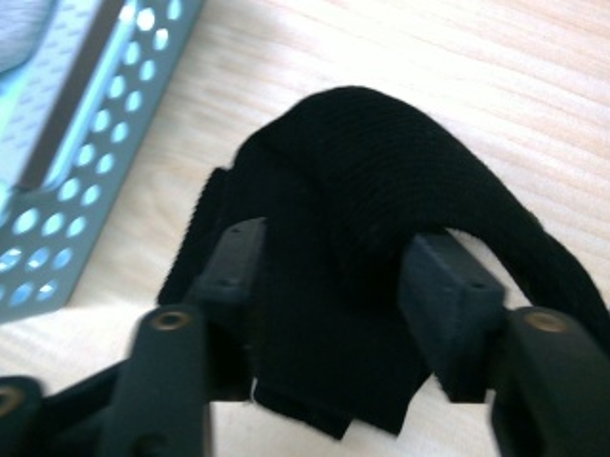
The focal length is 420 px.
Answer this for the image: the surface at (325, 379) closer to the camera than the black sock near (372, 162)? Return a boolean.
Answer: False
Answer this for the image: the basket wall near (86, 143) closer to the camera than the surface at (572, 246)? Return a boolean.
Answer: True
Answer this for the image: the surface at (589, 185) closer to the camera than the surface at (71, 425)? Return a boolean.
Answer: False
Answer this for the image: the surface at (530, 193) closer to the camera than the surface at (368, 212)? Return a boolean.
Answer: False
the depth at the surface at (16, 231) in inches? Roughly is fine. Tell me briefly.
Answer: In camera coordinates, the surface at (16, 231) has a depth of 6 in.
